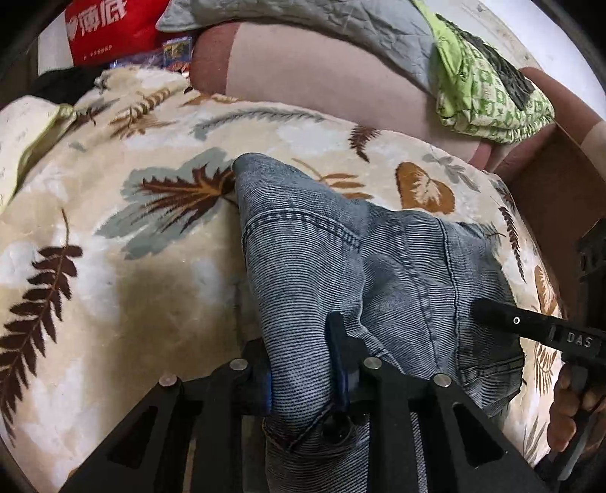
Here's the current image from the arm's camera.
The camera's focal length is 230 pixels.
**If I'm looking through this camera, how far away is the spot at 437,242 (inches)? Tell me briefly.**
Approximately 6.2 in.

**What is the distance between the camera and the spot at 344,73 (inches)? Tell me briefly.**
I'd say 13.1 in.

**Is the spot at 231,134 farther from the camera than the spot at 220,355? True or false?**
true

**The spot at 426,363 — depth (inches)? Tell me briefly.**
Roughly 4.8 in.

